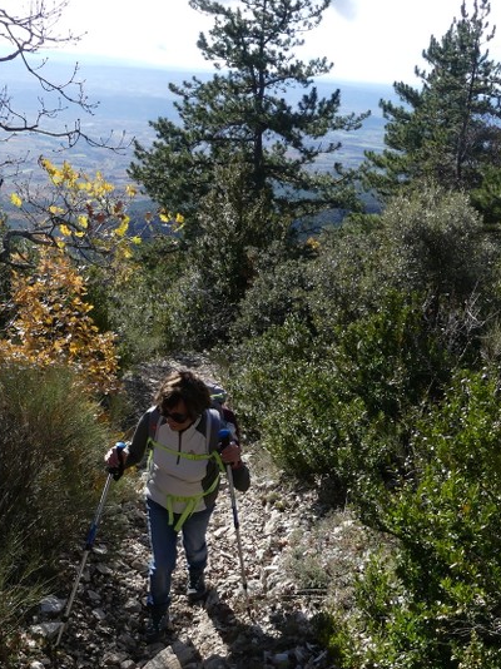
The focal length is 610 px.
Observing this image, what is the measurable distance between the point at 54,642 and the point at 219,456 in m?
1.67

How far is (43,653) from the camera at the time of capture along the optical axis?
379 centimetres

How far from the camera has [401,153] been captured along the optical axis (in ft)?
103

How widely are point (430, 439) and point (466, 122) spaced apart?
20537 mm

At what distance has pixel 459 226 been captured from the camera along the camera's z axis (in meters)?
9.35

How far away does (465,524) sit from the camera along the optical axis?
2.87m

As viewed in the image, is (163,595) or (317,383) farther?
(317,383)

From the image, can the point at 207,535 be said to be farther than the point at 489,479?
Yes

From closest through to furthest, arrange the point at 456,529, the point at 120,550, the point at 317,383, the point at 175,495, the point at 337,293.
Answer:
the point at 456,529
the point at 175,495
the point at 120,550
the point at 317,383
the point at 337,293

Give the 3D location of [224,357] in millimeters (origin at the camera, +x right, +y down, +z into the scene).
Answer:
(-472, 433, 11200)

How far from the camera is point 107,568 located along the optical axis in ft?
16.4

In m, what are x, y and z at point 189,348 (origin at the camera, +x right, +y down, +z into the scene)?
(-1.30, 0.32, 13.08)

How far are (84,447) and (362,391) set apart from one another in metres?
2.91

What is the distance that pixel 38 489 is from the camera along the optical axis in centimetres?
462

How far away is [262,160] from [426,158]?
714 cm

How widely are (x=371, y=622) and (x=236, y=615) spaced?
1559 mm

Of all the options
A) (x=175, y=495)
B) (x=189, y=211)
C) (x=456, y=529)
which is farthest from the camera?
(x=189, y=211)

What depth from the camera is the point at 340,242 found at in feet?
36.5

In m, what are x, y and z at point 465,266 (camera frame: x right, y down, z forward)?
(3.13, -0.98, 9.22)

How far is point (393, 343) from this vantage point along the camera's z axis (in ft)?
22.3

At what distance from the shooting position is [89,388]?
680 cm

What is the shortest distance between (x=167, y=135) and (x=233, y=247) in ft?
34.3

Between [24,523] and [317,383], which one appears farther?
[317,383]
